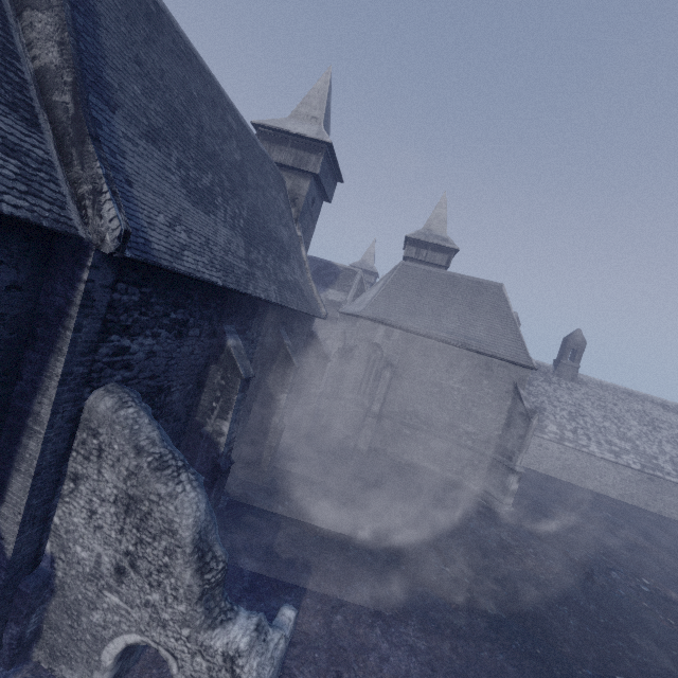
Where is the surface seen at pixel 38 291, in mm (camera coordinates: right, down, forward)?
(-4444, -697, 5016)

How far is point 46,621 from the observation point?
5668 mm

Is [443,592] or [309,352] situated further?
[309,352]

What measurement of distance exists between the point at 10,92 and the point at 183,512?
6333 millimetres

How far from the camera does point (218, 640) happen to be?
4.99 m

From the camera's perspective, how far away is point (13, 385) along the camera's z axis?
512cm

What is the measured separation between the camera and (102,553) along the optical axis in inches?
214

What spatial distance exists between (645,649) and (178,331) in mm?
16713

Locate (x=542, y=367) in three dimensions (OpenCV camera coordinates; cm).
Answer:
(2027, 279, 3369)

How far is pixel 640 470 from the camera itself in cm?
2677

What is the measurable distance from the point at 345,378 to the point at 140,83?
17.0 metres

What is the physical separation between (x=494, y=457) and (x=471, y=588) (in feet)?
27.5

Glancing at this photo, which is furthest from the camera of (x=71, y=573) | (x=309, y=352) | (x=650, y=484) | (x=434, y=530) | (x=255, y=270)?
(x=650, y=484)

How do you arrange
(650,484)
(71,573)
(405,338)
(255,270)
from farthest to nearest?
(650,484)
(405,338)
(255,270)
(71,573)

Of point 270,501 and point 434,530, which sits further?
point 434,530

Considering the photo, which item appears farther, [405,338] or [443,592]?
[405,338]

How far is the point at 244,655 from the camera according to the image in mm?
4895

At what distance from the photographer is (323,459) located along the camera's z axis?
17.3m

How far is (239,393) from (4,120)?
6.57m

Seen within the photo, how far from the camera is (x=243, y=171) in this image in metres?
11.7

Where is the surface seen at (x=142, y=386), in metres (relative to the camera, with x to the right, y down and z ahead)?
(-3.93, 0.94, 6.79)

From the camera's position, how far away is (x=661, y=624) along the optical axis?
40.0 ft

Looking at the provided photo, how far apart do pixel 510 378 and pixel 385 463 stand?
8.33 meters
